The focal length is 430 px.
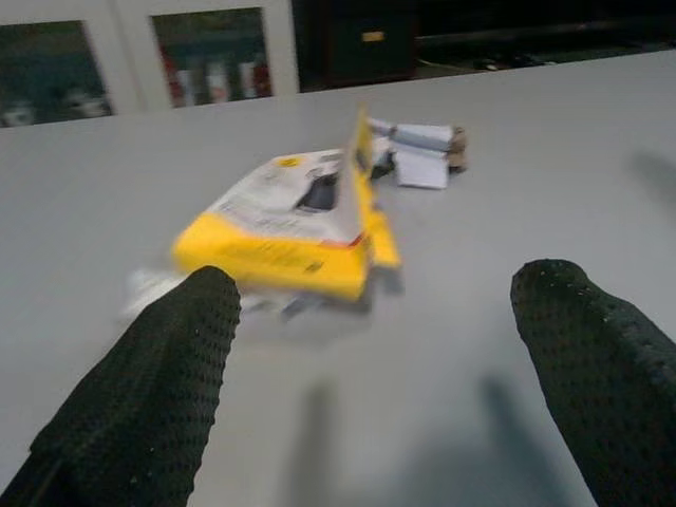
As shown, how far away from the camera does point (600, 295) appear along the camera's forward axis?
0.244 feet

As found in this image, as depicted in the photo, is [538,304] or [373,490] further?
[373,490]

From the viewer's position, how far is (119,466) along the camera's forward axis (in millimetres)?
56

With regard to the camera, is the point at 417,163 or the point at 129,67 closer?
the point at 417,163

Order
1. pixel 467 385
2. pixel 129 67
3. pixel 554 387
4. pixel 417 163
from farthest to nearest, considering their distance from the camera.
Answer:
1. pixel 129 67
2. pixel 417 163
3. pixel 467 385
4. pixel 554 387

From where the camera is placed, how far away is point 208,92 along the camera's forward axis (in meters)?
1.006

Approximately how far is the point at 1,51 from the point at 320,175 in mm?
921

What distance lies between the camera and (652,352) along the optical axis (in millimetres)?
61

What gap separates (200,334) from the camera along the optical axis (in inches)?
3.05

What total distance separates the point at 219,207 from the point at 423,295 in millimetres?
132

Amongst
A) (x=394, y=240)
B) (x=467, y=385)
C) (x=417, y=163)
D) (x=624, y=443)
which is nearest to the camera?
(x=624, y=443)

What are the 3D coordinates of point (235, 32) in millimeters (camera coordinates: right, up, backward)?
(-239, 490, -948)

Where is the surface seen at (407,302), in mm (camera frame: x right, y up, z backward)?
(36, -28, -240)

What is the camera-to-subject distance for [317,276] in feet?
0.699

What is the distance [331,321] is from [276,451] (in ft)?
0.252

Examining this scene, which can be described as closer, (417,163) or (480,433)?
(480,433)

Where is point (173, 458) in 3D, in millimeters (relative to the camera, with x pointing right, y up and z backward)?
(-26, -32, -66)

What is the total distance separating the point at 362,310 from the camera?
0.236 meters

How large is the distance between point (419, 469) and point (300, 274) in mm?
102

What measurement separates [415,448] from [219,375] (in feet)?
0.348

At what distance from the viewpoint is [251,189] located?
29.3cm

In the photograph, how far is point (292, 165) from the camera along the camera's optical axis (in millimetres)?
355

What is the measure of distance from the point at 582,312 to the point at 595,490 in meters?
0.029
